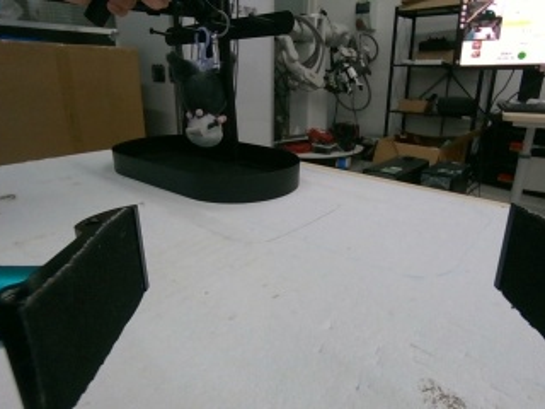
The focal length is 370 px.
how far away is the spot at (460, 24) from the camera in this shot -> Relative to the camera, the spot at (460, 24) sits at a depth of 4.8 feet.
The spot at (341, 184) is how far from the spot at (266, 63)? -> The distance separating the spot at (266, 63) and the spot at (341, 184) is roughly 6.5 feet.
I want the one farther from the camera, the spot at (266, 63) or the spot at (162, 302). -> Seen from the camera, of the spot at (266, 63) and the spot at (162, 302) the further one is the spot at (266, 63).
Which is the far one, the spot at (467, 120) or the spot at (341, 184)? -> For the spot at (467, 120) versus the spot at (341, 184), the deeper object is the spot at (467, 120).
